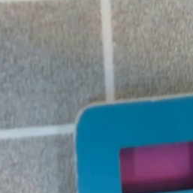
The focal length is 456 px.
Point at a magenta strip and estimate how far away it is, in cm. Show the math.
Pixel: (163, 167)
Opposite edges: (160, 144), (165, 191)
Apparent span = √((165 - 160)² + (191 - 144)²) = 47 px
Actual span ≈ 1.4 cm
Depth = focal length · actual span / apparent span = 456 · 1.4 / 47 = 13.6 cm
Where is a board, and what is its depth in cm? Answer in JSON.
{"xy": [100, 179], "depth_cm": 12.7}
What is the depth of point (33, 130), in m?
0.129
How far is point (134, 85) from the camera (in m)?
0.131
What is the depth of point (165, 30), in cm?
13.1
